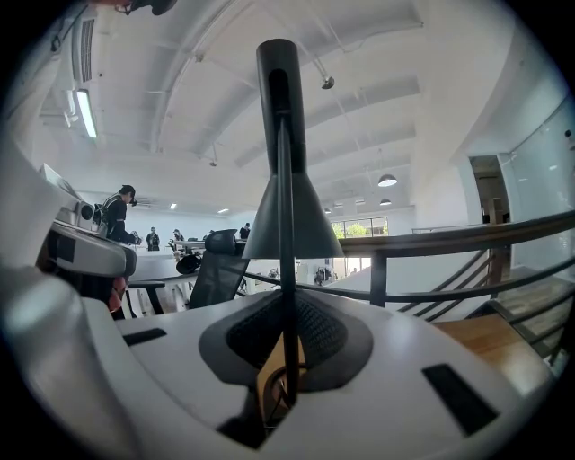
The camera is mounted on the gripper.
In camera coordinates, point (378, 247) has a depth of 0.45 m.
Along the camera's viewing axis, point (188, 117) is 2.06 m out.
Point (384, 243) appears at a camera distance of 0.44 m.
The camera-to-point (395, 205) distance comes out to 5.34 m.
